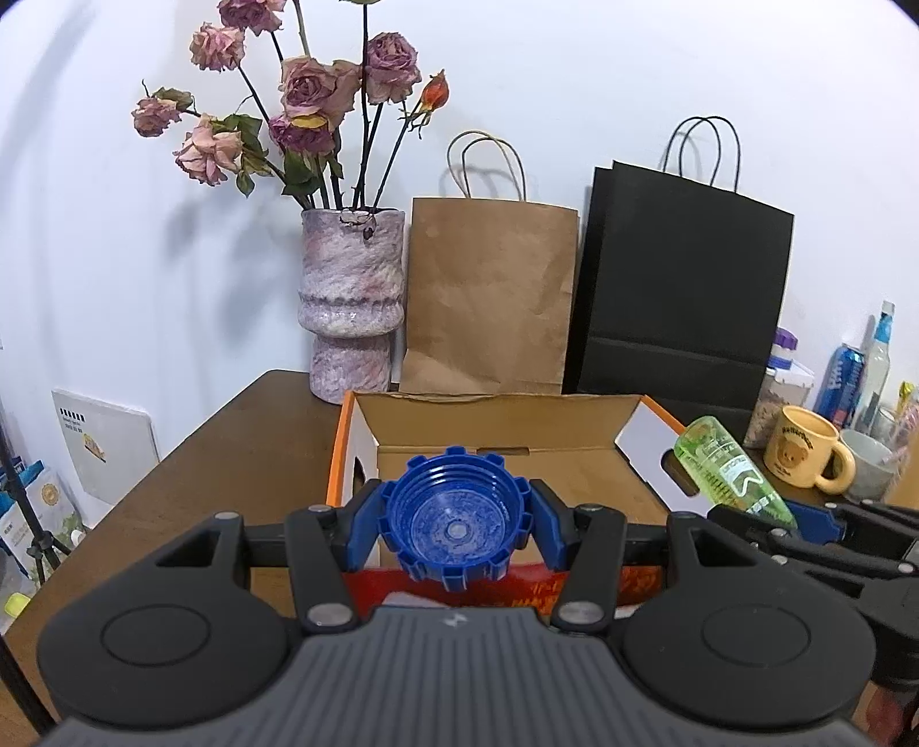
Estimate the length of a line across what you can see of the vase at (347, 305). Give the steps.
Physical size ≈ 12.5 cm
Endpoints: (300, 305), (403, 307)
Size in the image = sqrt((403 - 300)^2 + (307 - 305)^2) = 103 px
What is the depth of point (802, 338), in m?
0.538
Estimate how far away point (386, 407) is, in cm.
42.5
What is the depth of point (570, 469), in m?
0.442
